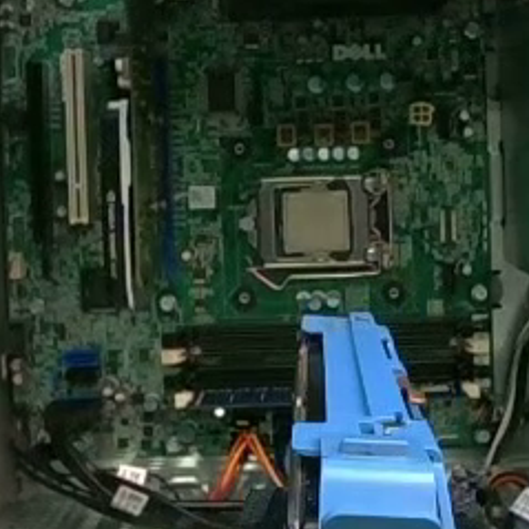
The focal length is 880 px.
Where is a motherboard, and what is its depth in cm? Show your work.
Position in the image: (218, 173)
Endpoints: (6, 216), (489, 207)
Span in pixels = sqrt((489 - 6)^2 + (216 - 207)^2) = 483 px
True span: about 24.2 cm
Depth = focal length * true span / span in pixels = 880 * 24.2 / 483 = 44.1 cm
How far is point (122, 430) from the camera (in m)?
0.441
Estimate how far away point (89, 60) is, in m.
0.432
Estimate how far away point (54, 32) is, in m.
0.438
